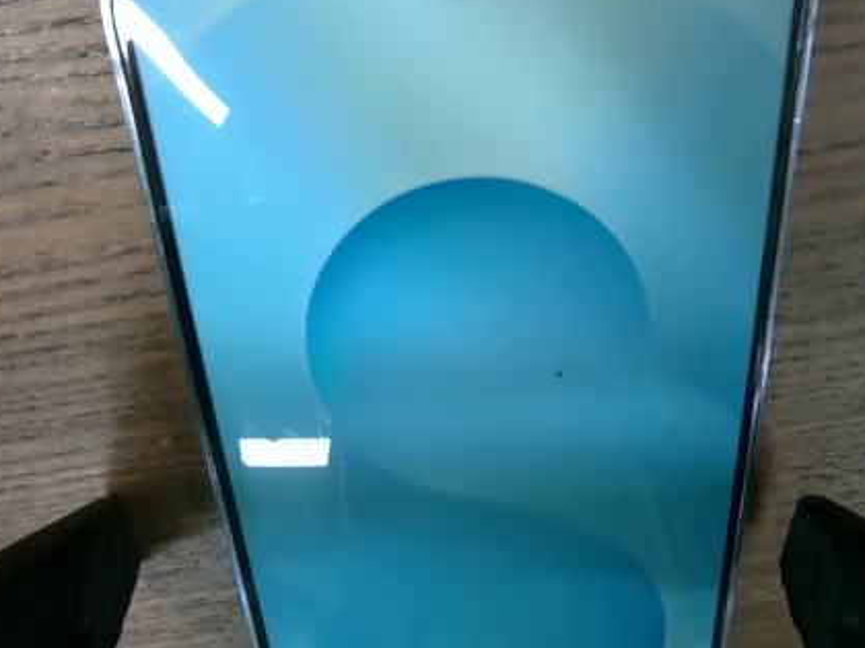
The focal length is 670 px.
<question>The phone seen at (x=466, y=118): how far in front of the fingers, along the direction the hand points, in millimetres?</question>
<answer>6mm</answer>
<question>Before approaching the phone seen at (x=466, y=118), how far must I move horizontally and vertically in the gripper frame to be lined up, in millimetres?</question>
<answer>1mm to the right; 57mm up</answer>
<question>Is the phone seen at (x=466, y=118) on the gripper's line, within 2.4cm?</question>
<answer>no</answer>
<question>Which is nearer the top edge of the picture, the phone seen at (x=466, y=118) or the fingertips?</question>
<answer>the phone seen at (x=466, y=118)</answer>
